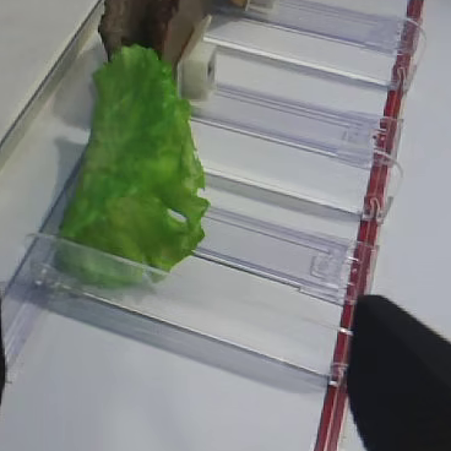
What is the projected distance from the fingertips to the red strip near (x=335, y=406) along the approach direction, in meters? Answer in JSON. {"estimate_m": 0.135}
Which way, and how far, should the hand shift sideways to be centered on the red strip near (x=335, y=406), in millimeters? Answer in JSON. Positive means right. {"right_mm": 76}
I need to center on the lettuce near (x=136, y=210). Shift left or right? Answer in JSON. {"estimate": "left"}
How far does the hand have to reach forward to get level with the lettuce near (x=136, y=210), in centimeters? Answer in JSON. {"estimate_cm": 17.8}
